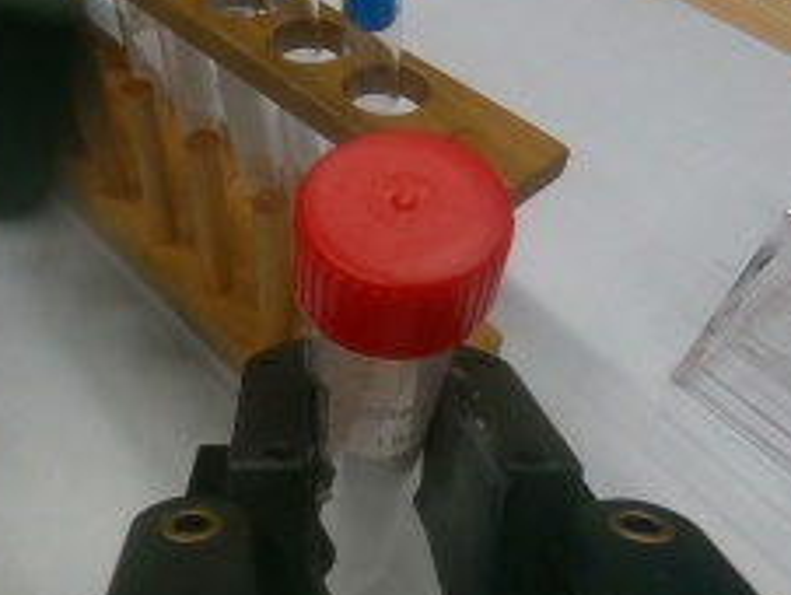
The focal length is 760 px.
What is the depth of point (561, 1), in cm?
38.9
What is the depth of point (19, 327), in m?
0.256
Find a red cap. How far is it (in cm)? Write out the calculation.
Pixel: (404, 215)
Opposite edges: (404, 134), (404, 358)
Size in the image = 358 - 134 = 224 px
True size ≈ 1.9 cm
Distance = focal length * true size / size in the image = 760 * 1.9 / 224 = 6.4 cm
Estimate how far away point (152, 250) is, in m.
0.259
